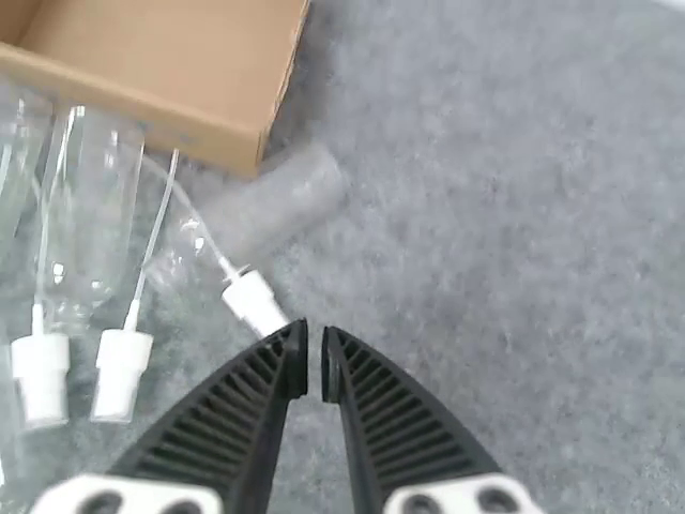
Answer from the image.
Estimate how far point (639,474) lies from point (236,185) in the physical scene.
roughly 302 millimetres
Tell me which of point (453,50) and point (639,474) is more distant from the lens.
point (453,50)
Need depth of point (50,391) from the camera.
roughly 231 millimetres
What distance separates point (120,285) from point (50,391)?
roughly 61 millimetres
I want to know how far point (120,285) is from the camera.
roughly 261 millimetres
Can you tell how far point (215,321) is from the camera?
roughly 266 millimetres
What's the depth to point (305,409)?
roughly 263 millimetres
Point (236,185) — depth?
roughly 292 millimetres
